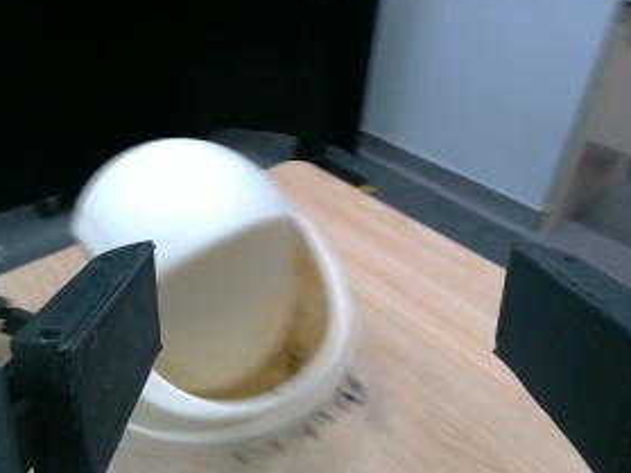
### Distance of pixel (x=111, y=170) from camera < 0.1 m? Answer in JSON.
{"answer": false}

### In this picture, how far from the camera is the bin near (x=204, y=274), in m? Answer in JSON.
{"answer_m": 0.199}

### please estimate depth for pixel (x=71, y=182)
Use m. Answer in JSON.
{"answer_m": 1.391}

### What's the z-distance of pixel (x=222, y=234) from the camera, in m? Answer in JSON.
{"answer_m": 0.198}

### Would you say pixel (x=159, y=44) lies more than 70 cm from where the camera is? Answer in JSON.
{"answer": true}

